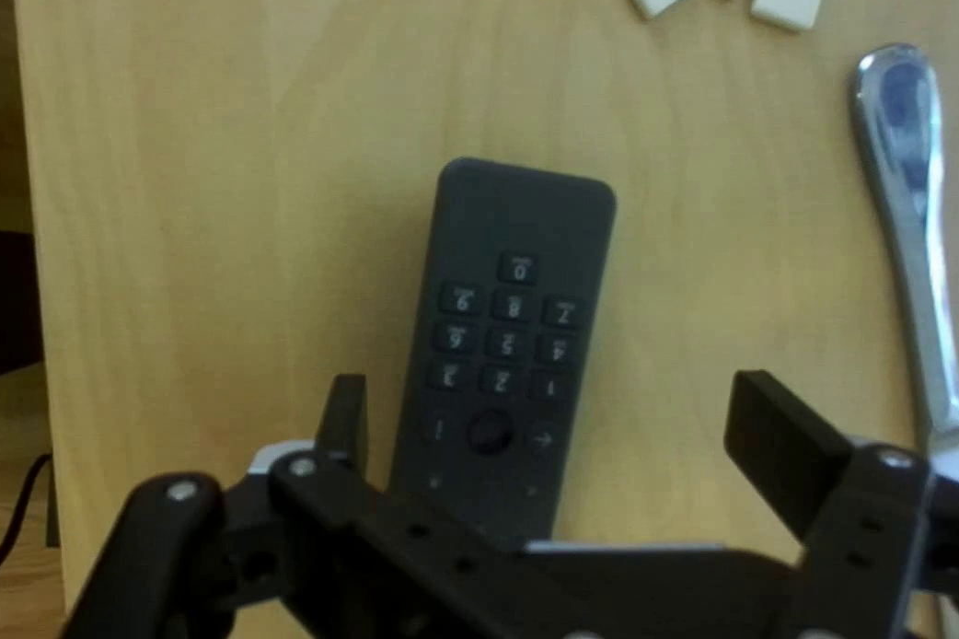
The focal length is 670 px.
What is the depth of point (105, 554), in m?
0.093
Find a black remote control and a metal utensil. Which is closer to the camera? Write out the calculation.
Black remote control: pixel (520, 218), depth ≈ 17.0 cm
Metal utensil: pixel (896, 92), depth ≈ 20.9 cm
Depths: 17.0 < 20.9
Closer to the camera: black remote control
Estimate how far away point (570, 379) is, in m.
0.177
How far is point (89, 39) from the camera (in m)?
0.181
